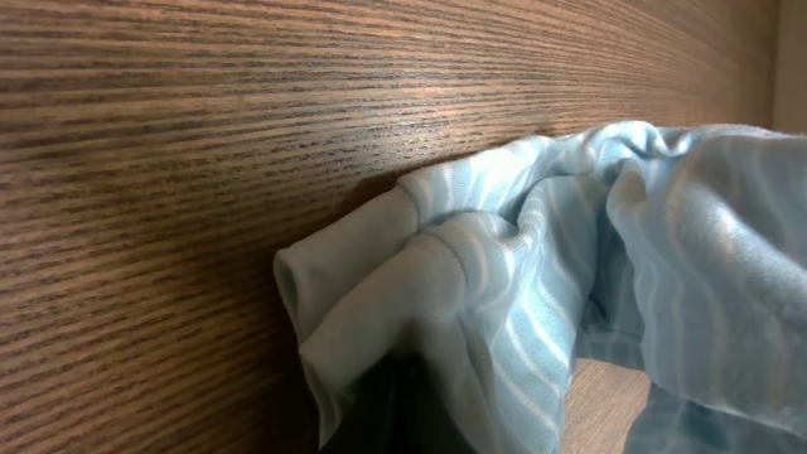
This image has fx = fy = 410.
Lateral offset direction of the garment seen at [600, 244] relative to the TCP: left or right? Right.
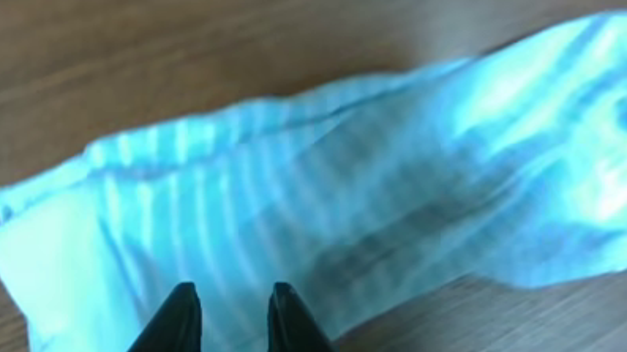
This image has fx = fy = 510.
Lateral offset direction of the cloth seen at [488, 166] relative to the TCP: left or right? Right.
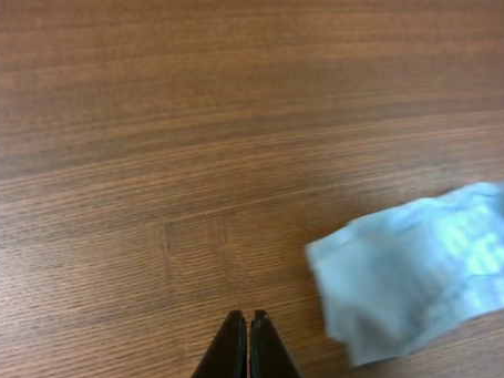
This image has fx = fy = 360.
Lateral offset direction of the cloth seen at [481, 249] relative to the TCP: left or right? Right.
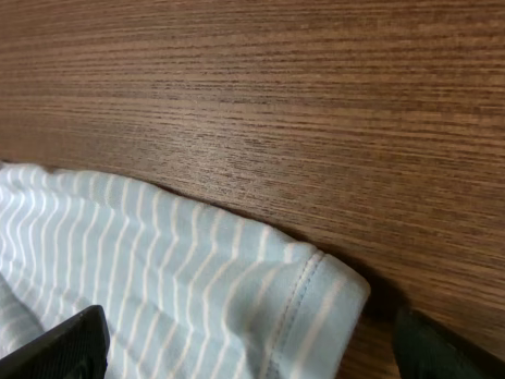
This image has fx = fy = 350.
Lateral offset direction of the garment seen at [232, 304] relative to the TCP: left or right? Left.
